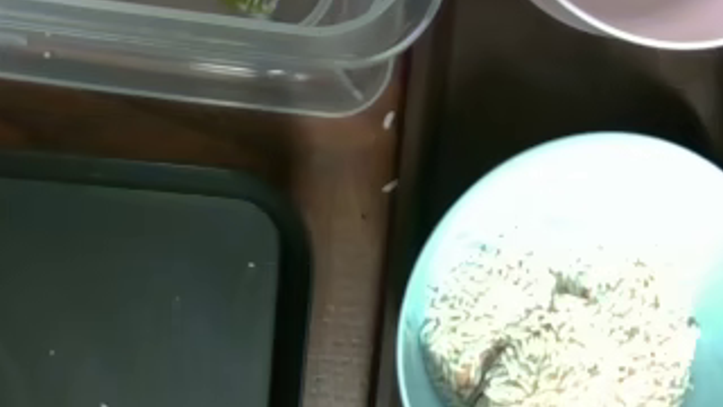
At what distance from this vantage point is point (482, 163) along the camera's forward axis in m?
0.247

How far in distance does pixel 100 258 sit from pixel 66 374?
1.54 inches

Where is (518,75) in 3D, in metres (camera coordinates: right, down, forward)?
(0.053, -0.042, 0.247)

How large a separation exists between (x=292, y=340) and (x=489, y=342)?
65 millimetres

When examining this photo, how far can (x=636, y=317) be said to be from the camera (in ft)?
0.786

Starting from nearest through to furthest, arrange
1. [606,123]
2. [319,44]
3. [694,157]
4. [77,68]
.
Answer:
[319,44]
[694,157]
[77,68]
[606,123]

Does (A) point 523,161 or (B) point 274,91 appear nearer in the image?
(A) point 523,161

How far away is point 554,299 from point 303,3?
123mm

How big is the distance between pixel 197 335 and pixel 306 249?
1.78 inches

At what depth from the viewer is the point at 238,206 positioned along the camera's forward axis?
9.50 inches

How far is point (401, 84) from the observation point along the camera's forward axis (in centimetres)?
24.5

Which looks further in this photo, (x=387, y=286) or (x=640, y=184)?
(x=387, y=286)

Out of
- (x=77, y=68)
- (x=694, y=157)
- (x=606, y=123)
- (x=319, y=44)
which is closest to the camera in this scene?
(x=319, y=44)

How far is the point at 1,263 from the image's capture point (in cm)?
23.6

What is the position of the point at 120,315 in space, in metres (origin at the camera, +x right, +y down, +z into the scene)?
(-0.077, 0.036, 0.239)

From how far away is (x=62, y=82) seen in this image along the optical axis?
226 millimetres

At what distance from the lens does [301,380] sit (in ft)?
0.801

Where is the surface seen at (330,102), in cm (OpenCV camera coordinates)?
(-0.9, -3.1, 23.8)

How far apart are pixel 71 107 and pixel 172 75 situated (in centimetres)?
3.3

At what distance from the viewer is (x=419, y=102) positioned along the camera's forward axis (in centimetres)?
24.4

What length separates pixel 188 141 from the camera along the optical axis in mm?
239

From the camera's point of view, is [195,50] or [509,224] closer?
[195,50]

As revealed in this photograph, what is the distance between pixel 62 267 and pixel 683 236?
0.198 meters
